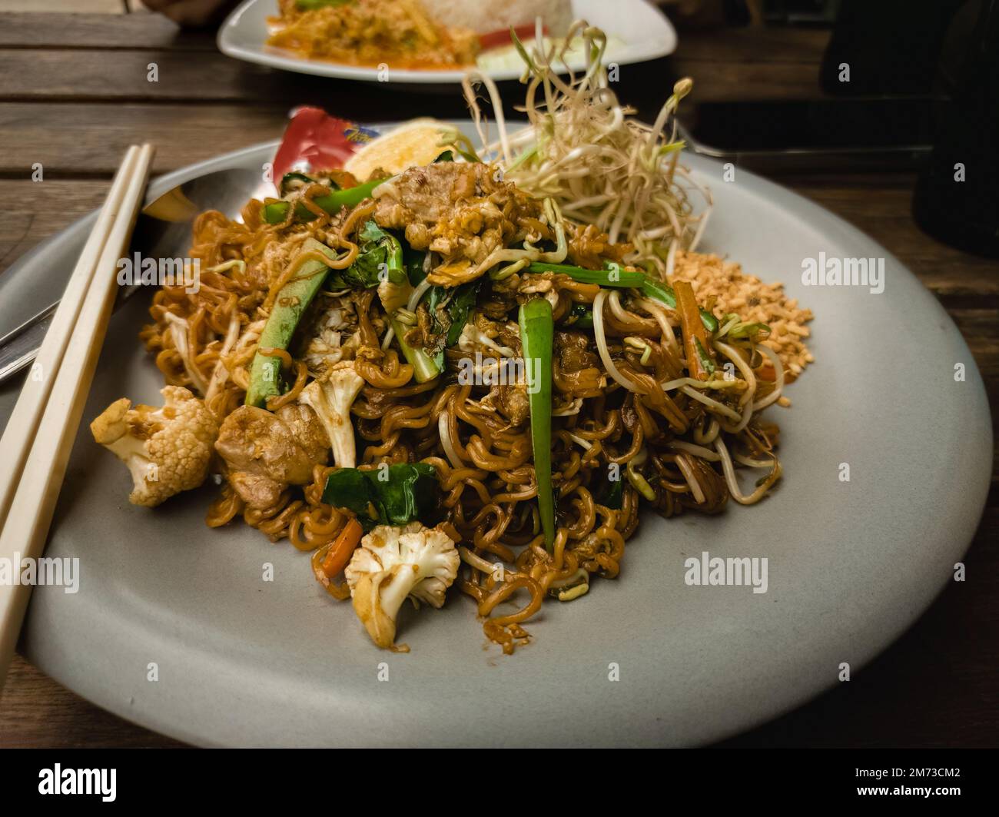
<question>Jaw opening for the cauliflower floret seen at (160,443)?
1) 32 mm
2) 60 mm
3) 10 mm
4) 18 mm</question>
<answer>1) 32 mm</answer>
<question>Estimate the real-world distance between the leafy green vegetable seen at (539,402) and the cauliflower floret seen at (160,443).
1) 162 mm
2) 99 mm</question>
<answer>2) 99 mm</answer>
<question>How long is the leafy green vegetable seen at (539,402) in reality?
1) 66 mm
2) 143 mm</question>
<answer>1) 66 mm</answer>
